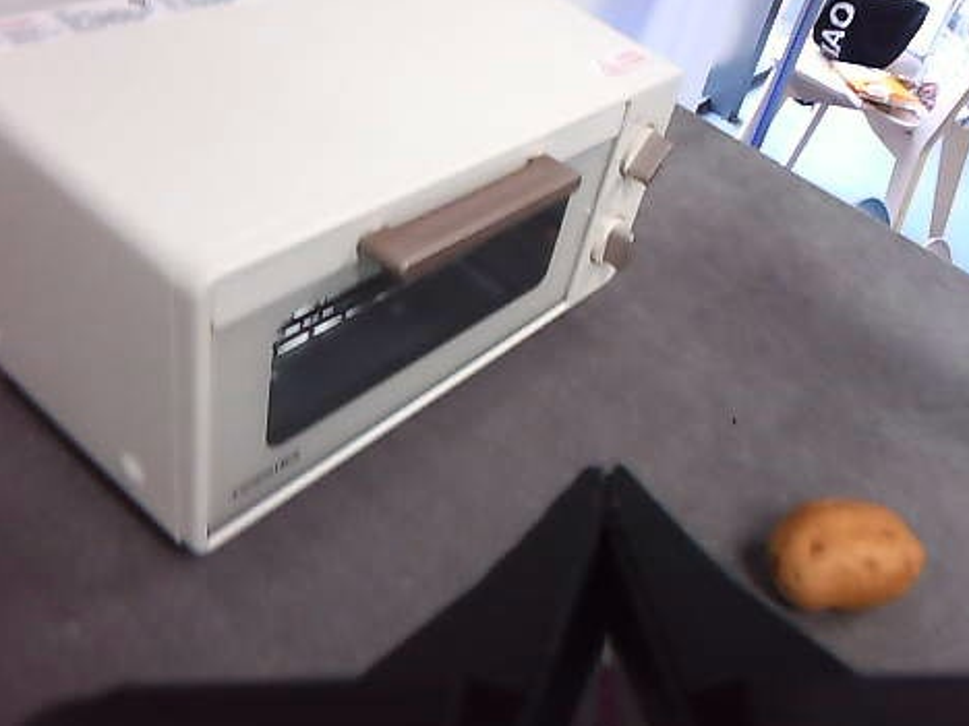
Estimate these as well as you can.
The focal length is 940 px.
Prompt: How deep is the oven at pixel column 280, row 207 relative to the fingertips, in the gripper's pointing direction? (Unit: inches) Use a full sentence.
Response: Along where the gripper points, the separation between its tips and the oven at pixel column 280, row 207 is 10.9 inches.

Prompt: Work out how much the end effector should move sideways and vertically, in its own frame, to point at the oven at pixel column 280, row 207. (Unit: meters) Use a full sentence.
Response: The sideways and vertical offset from the gripper's axis to the oven at pixel column 280, row 207 is 0.136 meters to the left and 0.027 meters down.

